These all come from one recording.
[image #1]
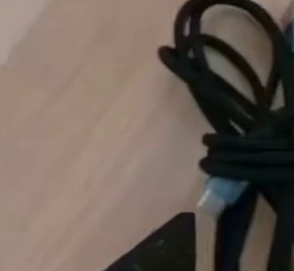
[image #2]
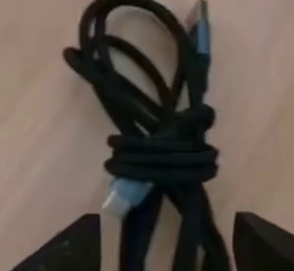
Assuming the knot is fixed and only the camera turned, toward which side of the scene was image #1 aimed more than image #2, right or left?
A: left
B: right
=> A
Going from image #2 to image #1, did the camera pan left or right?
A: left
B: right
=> A
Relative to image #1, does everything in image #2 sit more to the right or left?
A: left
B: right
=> A
